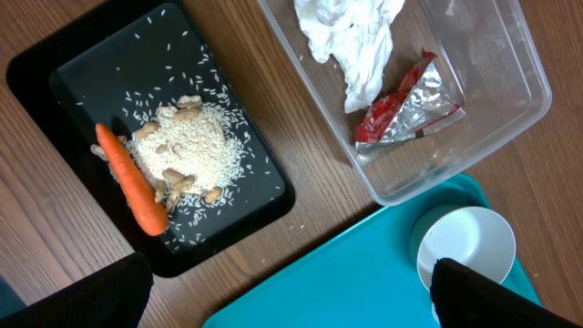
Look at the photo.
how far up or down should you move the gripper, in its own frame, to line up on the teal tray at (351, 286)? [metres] down by 0.244m
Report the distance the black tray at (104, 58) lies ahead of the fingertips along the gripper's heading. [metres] 0.262m
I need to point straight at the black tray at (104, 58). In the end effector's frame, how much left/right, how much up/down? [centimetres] left by 20.2cm and up by 3.6cm
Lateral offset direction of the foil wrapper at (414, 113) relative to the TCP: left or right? right
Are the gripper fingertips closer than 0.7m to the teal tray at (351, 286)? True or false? true
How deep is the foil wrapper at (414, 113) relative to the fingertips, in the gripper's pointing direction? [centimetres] 23.4cm
